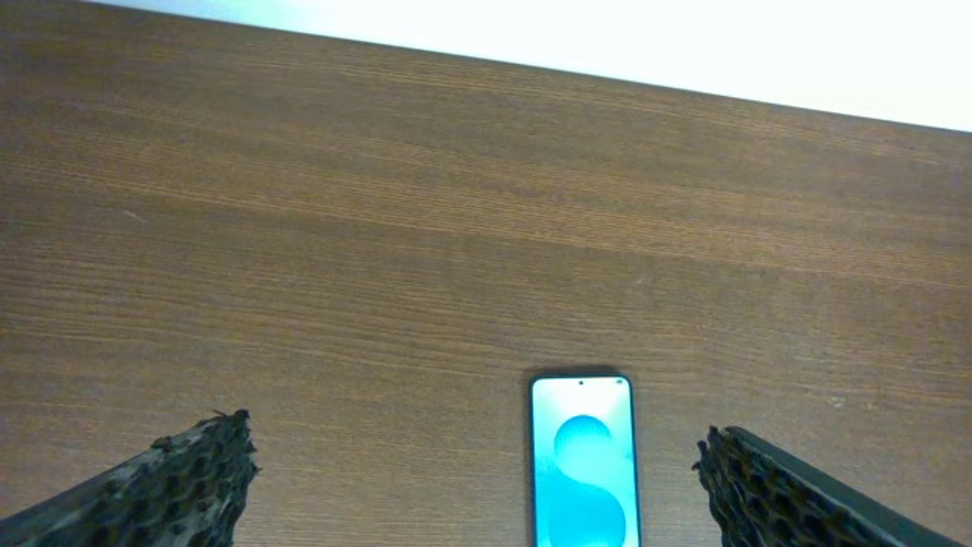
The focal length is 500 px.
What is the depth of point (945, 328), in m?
0.411
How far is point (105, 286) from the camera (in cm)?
34.7
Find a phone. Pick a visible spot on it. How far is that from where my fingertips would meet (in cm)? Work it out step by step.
Where the fingertips would meet: pixel (482, 449), depth ≈ 9.5 cm
Phone: pixel (582, 407), depth ≈ 35.7 cm
Ahead = object depth − fingertip depth = 35.7 − 9.5 = 26.2 cm
Right of the fingertips ≈ 7.0 cm
Down from the fingertips ≈ 6.3 cm
Distance = √(ahead² + right² + down²) = √(26.2² + 7.0² + 6.3²) = 27.8 cm
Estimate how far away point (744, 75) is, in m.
0.396
